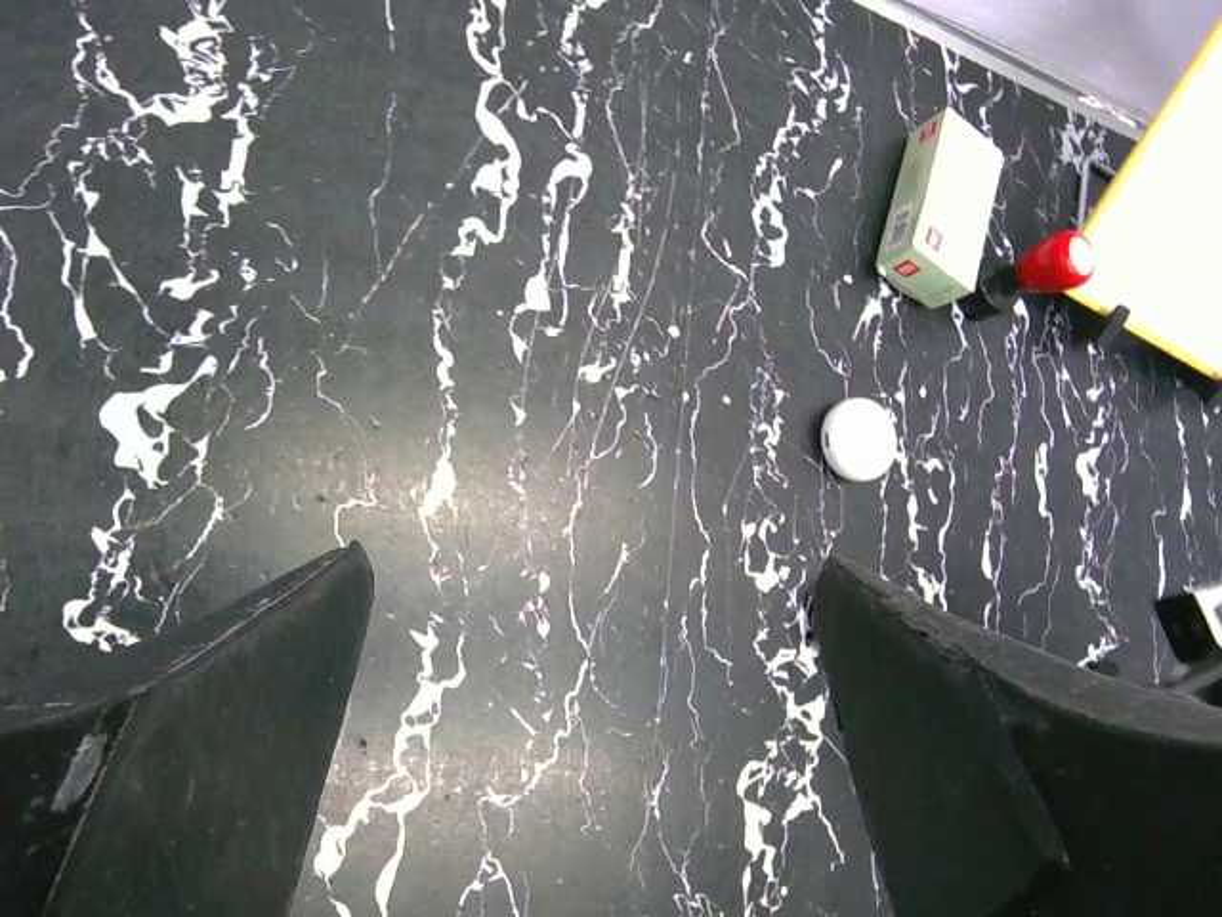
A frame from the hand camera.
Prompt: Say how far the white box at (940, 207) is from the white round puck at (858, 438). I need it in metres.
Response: ~0.154 m

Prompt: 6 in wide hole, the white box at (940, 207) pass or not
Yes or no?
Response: yes

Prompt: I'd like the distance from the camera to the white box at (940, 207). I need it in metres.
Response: ~0.456 m

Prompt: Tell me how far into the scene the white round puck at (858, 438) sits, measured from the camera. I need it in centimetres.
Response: ~43.9 cm

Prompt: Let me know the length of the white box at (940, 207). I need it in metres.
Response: ~0.120 m

